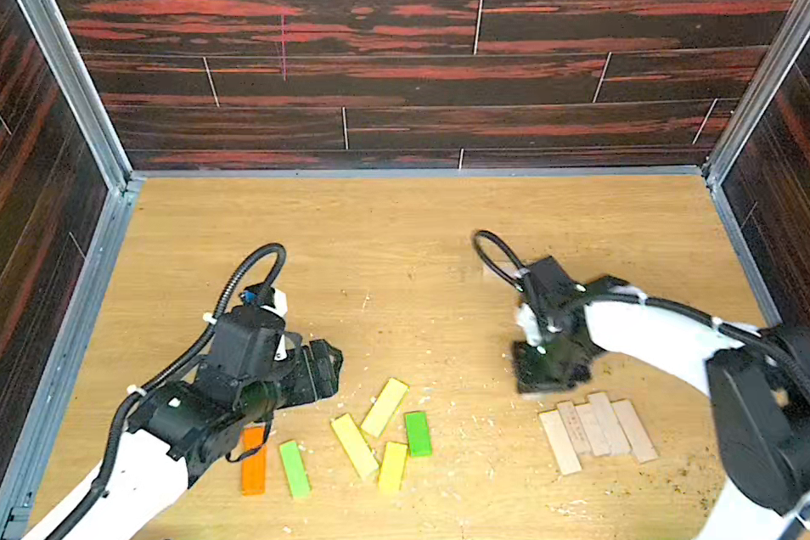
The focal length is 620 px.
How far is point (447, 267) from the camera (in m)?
1.079
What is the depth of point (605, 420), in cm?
88.7
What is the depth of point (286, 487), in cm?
84.1
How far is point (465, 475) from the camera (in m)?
0.857
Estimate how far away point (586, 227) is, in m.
1.150
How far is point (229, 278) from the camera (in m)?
0.604
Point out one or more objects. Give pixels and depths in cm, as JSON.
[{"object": "small yellow block", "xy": [395, 452], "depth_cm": 86.5}, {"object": "upper yellow block", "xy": [380, 413], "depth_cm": 90.8}, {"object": "left yellow block", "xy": [367, 465], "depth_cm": 85.9}, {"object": "short green block", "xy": [419, 441], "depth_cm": 88.4}]
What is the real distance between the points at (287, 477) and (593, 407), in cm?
44.6
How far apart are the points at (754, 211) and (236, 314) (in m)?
0.982
